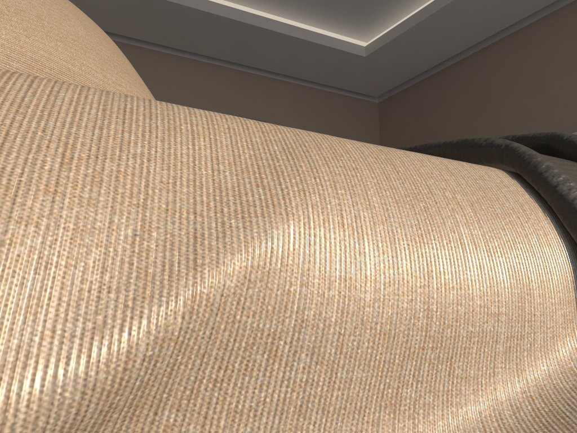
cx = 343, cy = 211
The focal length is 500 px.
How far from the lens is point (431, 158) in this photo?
1.30ft

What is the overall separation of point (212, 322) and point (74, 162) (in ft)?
0.31

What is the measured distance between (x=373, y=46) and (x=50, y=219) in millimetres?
3878

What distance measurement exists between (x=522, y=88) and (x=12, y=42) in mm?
3450

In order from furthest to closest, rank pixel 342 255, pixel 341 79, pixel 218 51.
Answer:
pixel 341 79 → pixel 218 51 → pixel 342 255

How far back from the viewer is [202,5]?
3.31 meters

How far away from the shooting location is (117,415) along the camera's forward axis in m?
0.20

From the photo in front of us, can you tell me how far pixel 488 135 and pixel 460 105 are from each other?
398 mm

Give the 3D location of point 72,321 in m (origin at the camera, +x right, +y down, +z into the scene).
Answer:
(-0.10, 0.04, 0.19)

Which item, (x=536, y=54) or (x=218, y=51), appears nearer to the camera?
(x=536, y=54)

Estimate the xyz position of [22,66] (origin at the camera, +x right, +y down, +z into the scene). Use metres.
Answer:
(-0.34, -0.15, 0.53)

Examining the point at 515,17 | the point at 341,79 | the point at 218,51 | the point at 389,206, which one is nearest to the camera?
the point at 389,206

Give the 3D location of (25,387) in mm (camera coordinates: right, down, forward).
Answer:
(-109, 60, 170)

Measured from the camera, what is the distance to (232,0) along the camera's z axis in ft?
11.4

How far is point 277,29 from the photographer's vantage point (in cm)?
356

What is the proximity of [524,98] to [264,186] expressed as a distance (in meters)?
3.55

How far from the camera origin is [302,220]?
26 centimetres

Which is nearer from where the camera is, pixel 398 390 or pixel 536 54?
pixel 398 390

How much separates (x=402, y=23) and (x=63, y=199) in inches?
146

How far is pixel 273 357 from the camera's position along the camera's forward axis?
0.78ft

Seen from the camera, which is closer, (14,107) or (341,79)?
(14,107)

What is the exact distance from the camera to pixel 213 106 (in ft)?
12.7

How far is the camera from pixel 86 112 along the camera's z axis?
0.25 m
